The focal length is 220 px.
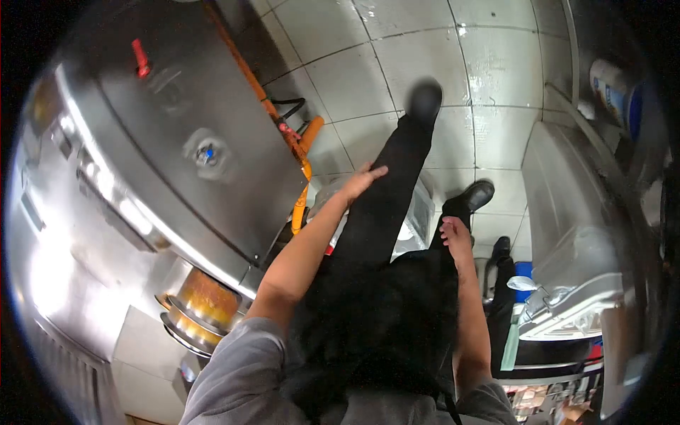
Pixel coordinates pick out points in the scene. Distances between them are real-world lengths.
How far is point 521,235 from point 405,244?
0.781 meters

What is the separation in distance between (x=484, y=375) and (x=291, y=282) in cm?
43.5

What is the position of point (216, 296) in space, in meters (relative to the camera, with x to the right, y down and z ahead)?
(-0.437, 0.266, 0.608)

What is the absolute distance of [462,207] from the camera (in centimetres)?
92.3

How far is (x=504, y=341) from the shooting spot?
795 millimetres

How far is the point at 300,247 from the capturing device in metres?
0.395

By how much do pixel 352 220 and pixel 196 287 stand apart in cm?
58.2

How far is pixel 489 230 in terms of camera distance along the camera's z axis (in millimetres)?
1075

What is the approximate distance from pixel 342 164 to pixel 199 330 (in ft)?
3.307

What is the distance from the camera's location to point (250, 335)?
0.739 feet

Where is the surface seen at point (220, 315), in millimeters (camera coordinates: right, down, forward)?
(-437, 345, 618)

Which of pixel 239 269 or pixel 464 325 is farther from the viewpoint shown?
pixel 239 269

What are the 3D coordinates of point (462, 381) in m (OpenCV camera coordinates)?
(0.246, 0.346, 0.312)

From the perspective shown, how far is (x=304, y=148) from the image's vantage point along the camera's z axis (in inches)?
32.38

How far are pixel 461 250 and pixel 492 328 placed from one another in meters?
0.884

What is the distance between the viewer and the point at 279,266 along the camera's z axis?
0.367 metres

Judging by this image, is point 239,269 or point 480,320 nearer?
point 480,320

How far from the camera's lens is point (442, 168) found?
0.915m

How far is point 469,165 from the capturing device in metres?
0.849

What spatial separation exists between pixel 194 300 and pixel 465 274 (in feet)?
2.683
